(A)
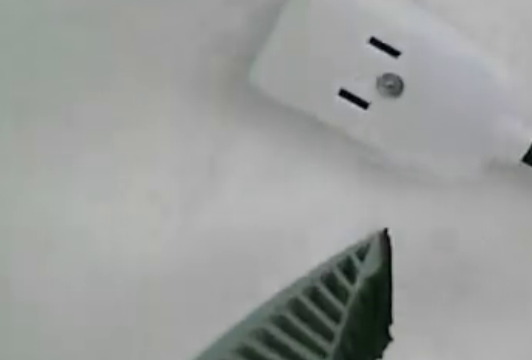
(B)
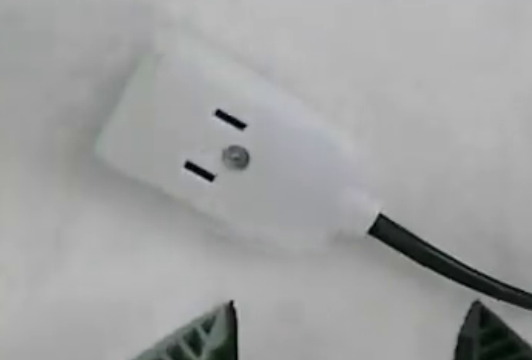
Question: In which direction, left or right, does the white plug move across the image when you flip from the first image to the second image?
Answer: left

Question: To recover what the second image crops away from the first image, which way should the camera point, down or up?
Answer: down

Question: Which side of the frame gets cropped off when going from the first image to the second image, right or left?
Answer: left

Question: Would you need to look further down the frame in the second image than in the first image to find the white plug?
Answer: yes

